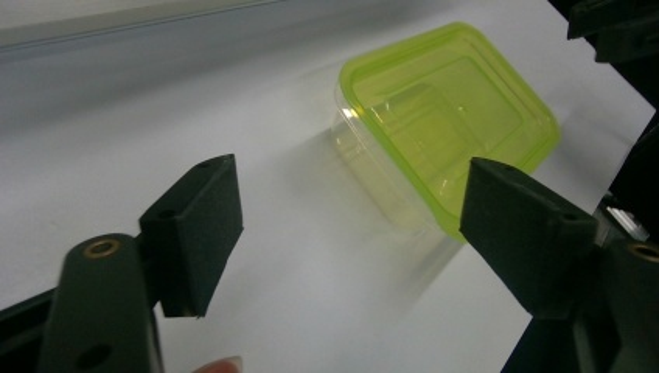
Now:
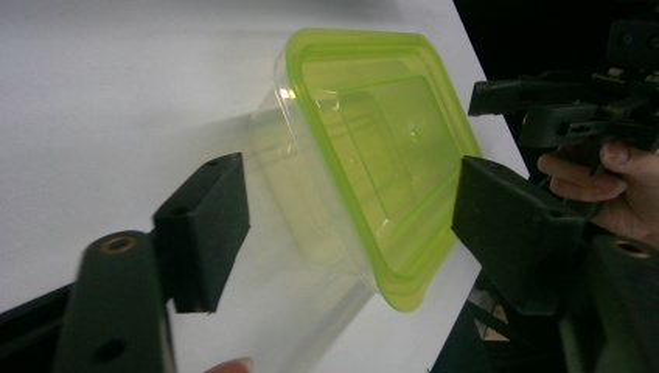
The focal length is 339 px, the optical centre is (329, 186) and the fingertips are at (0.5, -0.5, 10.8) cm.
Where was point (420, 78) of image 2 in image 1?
[466, 58]
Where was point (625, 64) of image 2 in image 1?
out of view
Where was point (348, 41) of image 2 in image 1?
[386, 56]
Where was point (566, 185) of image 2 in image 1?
out of view
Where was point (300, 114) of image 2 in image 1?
[361, 121]
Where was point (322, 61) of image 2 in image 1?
[372, 75]
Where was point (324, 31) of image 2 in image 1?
[365, 57]
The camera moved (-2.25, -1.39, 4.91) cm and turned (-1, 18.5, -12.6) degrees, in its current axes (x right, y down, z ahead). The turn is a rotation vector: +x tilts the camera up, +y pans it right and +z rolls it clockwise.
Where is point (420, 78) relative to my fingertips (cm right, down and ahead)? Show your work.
Same point in image 1: (466, 58)
Lens distortion: small
Corrected for the turn = (466, 58) rotated by (1, -18.5, 12.6) degrees = (374, 81)
Parallax in x = 374 - 420 = -46 px
Pixels from centre = 374 - 329 = 45 px
Depth = (focal length * move right - pixels from centre * move ahead) / parallax = (339 * (-2.25) - 45 * 4.91) / (-46) = (-762.75 - 220.95) / (-46) = -983.7 / (-46) = 21.4 cm
Right of the camera = (x - centre x) * depth / focal length = (420 - 329) * 21.4 / 339 = 5.7 cm
Down from the camera = (y - centre y) * depth / focal length = (78 - 186) * 21.4 / 339 = -6.8 cm
Offset = (right, down, depth) - fingertips = (5.7, -6.8, 21.4) - (0.5, -0.5, 10.8) = (5.2, -6.3, 10.6) cm
Between the fingers? no
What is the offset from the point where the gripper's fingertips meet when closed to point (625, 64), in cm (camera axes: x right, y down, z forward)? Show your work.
Same point in image 1: out of view, so can't triangulate
Estimated depth ≈ 24.2 cm
Right of the camera ≈ 21.4 cm
Down from the camera ≈ -8.8 cm
Offset = (right, down, depth) - fingertips = (21.4, -8.8, 24.2) - (0.5, -0.5, 10.8) = (20.9, -8.3, 13.4) cm
Between the fingers? no
